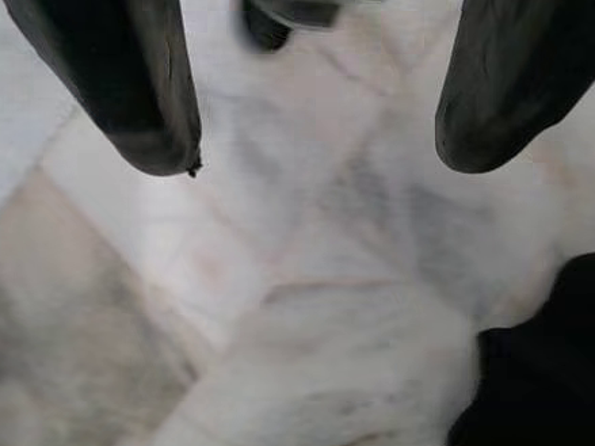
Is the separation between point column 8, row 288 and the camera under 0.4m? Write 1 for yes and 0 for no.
0
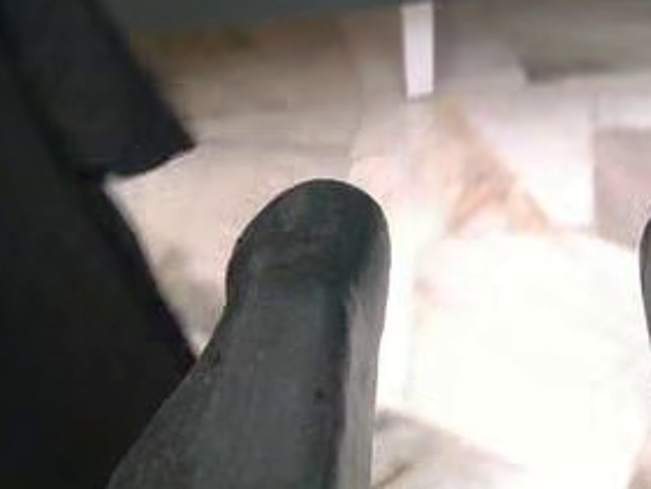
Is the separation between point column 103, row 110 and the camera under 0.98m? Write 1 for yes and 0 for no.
1
